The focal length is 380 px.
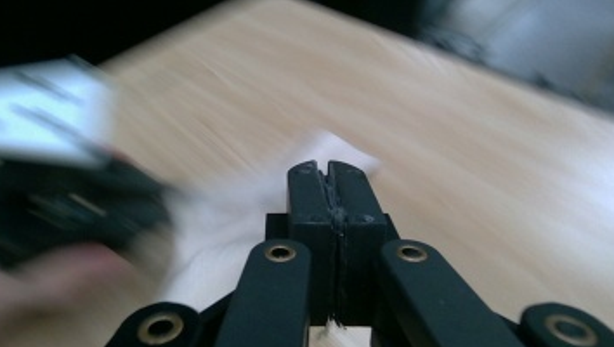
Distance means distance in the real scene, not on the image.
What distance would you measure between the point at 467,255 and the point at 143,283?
0.225 meters

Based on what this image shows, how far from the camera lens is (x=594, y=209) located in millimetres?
277

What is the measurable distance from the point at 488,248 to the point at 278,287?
0.790 ft

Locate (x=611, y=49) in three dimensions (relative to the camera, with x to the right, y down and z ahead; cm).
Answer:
(105.6, -43.1, 134.5)

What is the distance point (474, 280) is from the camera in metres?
0.248

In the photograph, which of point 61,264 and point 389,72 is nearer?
point 61,264

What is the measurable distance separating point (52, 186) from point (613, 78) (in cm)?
156.5

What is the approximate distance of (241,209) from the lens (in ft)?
0.966

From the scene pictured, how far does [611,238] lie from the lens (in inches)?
10.31

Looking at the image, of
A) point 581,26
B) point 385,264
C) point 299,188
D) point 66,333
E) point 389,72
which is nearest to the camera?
point 385,264

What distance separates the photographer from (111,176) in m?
0.216

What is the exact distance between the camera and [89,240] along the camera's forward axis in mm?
209

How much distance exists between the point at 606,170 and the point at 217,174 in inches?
12.13

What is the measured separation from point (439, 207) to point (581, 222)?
0.314 ft

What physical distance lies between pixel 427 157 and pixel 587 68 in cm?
132.1

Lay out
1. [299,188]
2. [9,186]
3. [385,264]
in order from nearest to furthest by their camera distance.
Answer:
1. [385,264]
2. [299,188]
3. [9,186]

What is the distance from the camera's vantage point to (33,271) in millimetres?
198

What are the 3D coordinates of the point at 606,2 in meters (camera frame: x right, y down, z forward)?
(1.186, -0.679, 1.538)

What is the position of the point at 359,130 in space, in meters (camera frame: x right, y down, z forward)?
(0.047, -0.038, 0.342)

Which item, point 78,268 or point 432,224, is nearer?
point 78,268

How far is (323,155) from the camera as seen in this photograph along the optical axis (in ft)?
1.073

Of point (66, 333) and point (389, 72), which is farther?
point (389, 72)

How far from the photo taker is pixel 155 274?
262 mm
